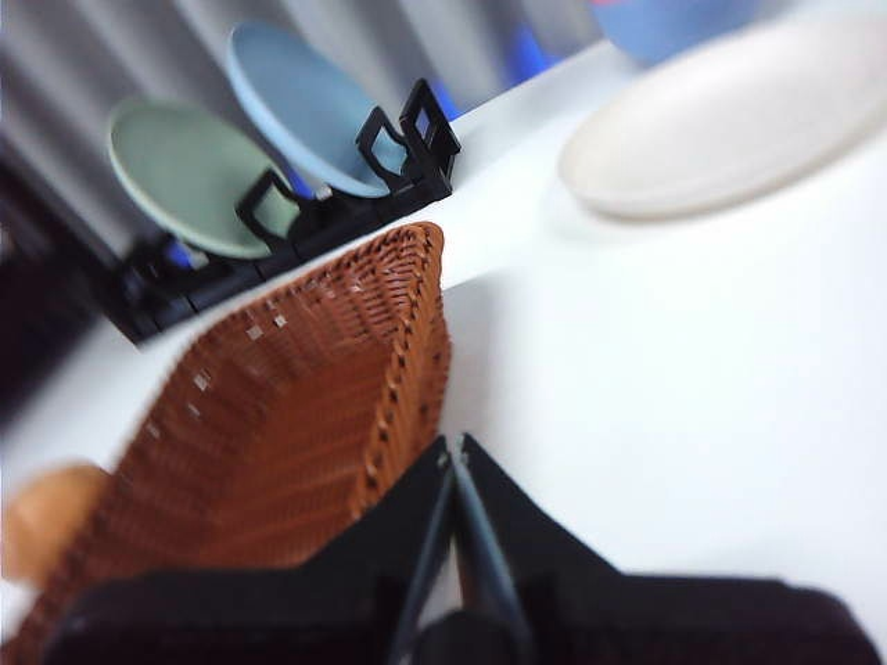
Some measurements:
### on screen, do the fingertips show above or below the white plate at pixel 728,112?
below

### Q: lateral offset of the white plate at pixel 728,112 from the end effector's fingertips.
right: 18.5 centimetres

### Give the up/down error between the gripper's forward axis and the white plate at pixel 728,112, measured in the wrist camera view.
up: 5.6 centimetres

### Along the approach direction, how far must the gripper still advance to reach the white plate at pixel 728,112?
33.2 centimetres

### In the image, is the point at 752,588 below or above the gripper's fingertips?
below

